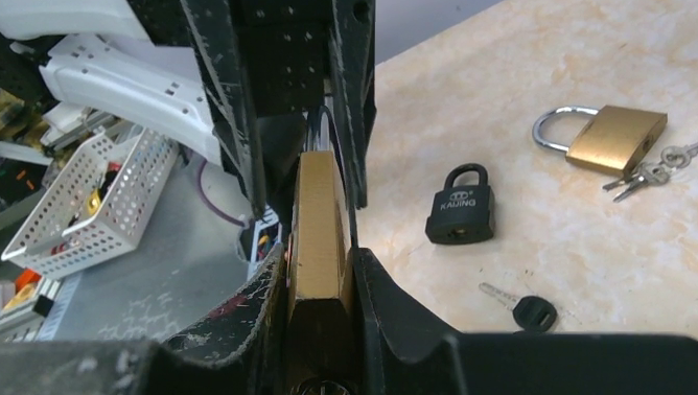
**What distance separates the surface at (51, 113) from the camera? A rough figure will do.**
1211 millimeters

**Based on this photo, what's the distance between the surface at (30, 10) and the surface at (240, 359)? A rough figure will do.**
422 millimeters

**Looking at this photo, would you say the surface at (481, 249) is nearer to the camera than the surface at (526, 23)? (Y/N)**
Y

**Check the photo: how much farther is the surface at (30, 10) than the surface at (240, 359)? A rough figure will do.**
296 millimeters

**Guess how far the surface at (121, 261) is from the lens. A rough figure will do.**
667 millimeters

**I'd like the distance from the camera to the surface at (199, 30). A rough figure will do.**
170 millimeters

